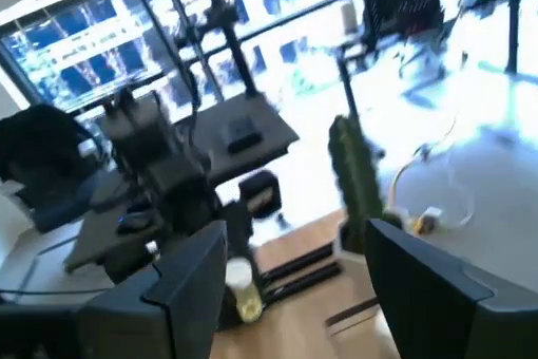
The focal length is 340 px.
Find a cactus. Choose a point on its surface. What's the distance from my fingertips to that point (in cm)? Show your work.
Where the fingertips would meet: at (301, 233), depth: about 10.9 cm
Cactus: at (353, 167), depth: about 52.0 cm
Ahead = object depth - fingertip depth = 52.0 - 10.9 = 41.1 cm
Right of the fingertips: about 11.9 cm
Down from the fingertips: about -3.0 cm
Total distance = sqrt(ahead^2 + right^2 + down^2) = sqrt(41.1^2 + 11.9^2 + (-3.0)^2) = 42.9 cm
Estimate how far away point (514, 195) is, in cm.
179.8
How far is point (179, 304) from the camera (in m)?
0.063
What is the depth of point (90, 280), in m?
2.407
